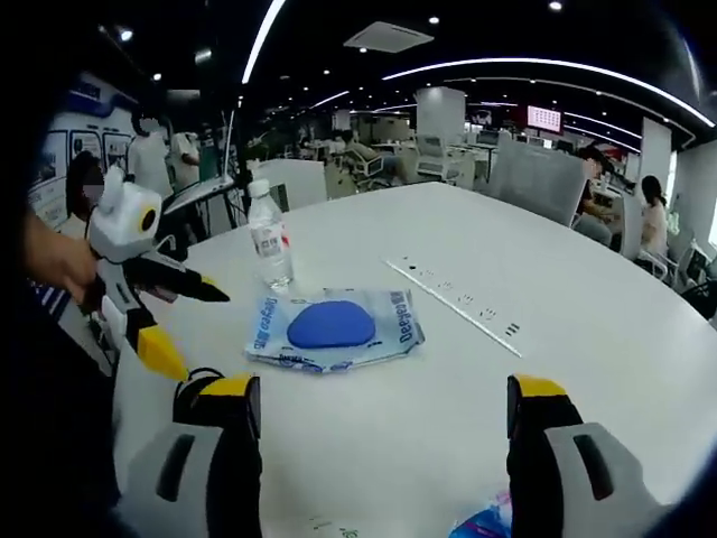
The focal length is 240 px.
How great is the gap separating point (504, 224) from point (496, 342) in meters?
0.460

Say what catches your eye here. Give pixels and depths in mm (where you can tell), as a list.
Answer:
- blue sachet (487, 523)
- packet (336, 324): 292 mm
- strip (454, 297): 352 mm
- bottle (269, 238): 327 mm

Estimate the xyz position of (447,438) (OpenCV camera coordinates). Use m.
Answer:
(0.066, 0.155, 0.177)

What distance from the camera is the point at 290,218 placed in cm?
68.7

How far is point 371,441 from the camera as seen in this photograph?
0.181 m

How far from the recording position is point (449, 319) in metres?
0.312

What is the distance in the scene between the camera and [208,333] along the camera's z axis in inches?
11.56

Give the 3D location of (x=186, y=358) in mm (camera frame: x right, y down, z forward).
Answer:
(-282, 124, 248)

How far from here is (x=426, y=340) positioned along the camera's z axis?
0.937ft

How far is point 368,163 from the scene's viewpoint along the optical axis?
3.677 meters

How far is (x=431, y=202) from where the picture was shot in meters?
0.765

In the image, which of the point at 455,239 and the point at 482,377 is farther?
the point at 455,239

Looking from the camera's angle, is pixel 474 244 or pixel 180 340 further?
pixel 474 244

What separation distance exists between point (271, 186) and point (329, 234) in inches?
69.63

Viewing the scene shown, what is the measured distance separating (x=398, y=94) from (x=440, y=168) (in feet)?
12.050

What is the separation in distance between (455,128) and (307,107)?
3.491m

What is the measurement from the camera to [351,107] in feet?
15.244

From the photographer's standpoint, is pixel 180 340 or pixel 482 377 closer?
pixel 482 377
